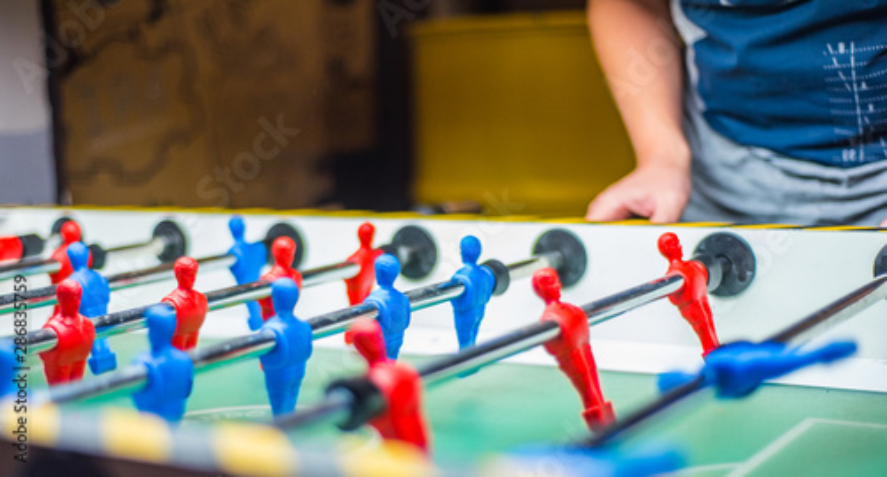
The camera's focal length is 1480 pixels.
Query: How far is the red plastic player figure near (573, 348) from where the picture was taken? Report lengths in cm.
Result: 92.5 centimeters
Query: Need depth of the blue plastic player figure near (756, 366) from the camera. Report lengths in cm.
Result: 76.5 centimeters
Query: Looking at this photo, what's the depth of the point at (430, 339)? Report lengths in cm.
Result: 127.1 centimeters
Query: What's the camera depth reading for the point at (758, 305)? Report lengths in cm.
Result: 113.9 centimeters
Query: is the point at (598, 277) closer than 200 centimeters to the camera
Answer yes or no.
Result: Yes
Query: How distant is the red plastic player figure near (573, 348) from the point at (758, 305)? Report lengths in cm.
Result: 26.9 centimeters
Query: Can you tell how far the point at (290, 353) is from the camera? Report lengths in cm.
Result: 90.2 centimeters
